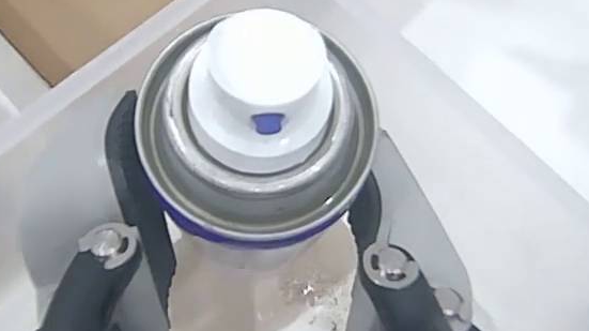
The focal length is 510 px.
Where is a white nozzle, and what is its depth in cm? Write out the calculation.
Pixel: (259, 92)
Edge pixels: (260, 9), (260, 172)
Apparent size = 172 − 9 = 163 px
Actual size ≈ 2.9 cm
Depth = focal length × actual size ÷ apparent size = 510 × 2.9 ÷ 163 = 9.1 cm
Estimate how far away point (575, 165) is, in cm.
27.5
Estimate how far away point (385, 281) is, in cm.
8.9
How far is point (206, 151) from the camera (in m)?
0.10
